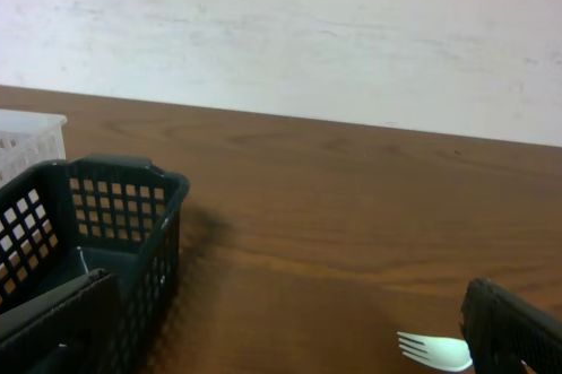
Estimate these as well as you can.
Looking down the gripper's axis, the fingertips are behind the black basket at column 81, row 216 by 19.8 cm.
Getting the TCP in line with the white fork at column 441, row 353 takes 11.2 cm right and 16.3 cm down.
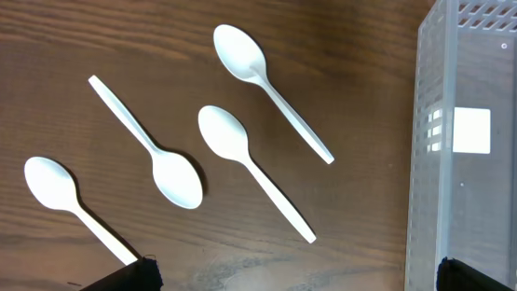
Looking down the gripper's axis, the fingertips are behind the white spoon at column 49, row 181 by 18.2 cm.
